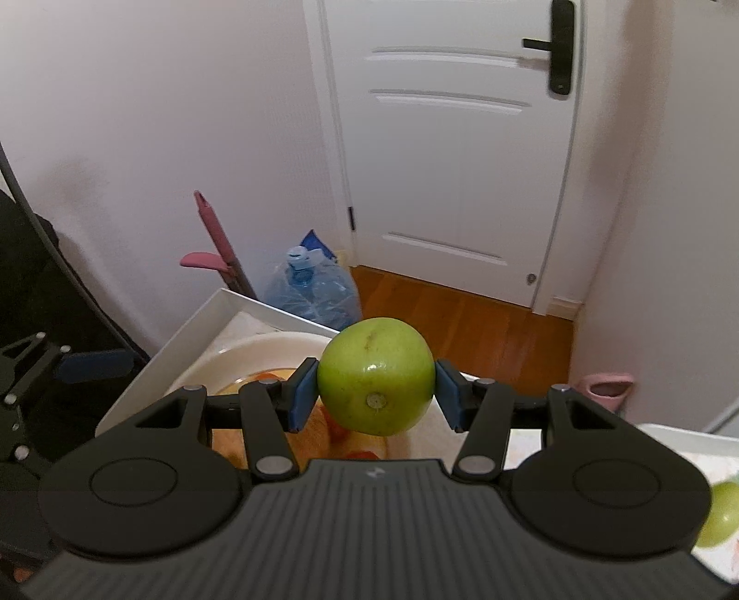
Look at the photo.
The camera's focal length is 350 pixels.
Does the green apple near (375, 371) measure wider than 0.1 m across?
no
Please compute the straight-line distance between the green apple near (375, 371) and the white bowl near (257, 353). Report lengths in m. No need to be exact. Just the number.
0.19
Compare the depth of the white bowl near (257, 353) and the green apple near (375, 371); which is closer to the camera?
green apple
